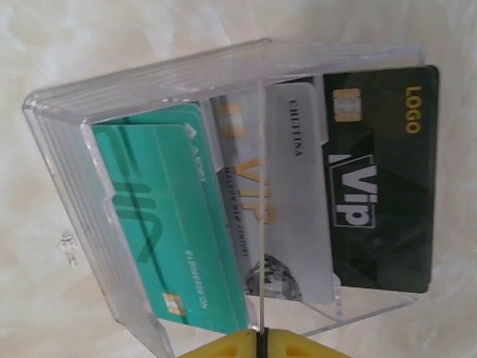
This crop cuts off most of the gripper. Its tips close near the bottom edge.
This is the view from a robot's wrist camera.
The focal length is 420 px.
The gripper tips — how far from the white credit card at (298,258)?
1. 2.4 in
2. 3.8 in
1. 2.4 in
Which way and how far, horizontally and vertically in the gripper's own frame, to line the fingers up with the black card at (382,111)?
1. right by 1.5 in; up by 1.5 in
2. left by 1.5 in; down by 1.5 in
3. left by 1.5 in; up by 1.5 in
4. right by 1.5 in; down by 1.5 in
1. right by 1.5 in; up by 1.5 in
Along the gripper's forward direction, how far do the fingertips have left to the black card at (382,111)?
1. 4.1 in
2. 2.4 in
2. 2.4 in
